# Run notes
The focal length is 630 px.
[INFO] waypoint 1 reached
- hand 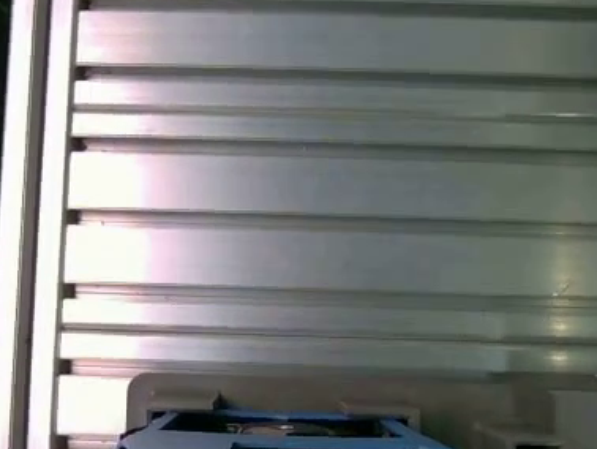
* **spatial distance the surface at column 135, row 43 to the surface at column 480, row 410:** 267 mm
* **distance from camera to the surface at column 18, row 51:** 340 mm
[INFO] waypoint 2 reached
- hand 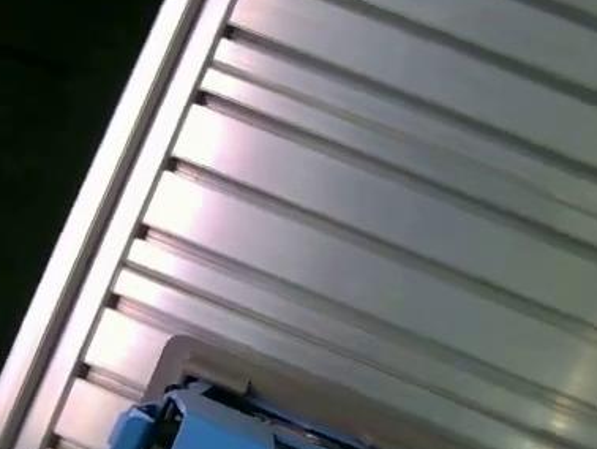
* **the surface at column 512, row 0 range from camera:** 361 mm
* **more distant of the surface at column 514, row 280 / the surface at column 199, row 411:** the surface at column 514, row 280
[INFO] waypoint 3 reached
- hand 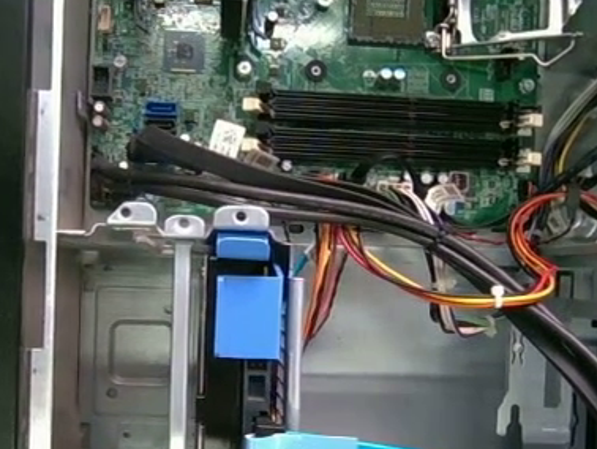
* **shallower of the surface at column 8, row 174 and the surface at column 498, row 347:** the surface at column 8, row 174
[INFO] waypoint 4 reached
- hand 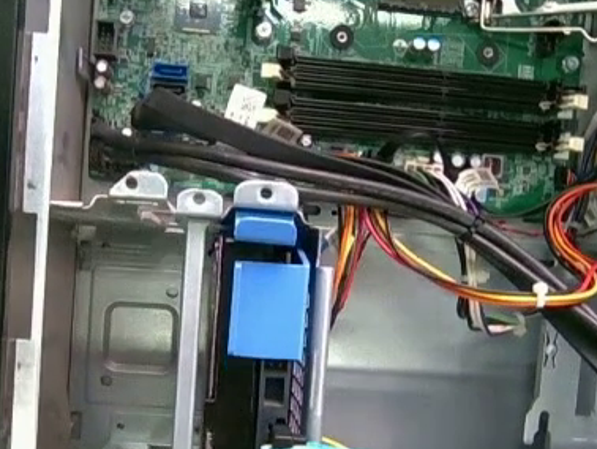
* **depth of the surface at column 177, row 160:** 248 mm
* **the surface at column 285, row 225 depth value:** 167 mm
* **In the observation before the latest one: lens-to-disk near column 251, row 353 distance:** 195 mm
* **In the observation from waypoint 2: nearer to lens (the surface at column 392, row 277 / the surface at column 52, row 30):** the surface at column 392, row 277
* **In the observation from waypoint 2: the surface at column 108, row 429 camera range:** 309 mm
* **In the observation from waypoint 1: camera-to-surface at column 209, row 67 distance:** 346 mm
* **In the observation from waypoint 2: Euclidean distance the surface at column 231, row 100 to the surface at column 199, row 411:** 211 mm
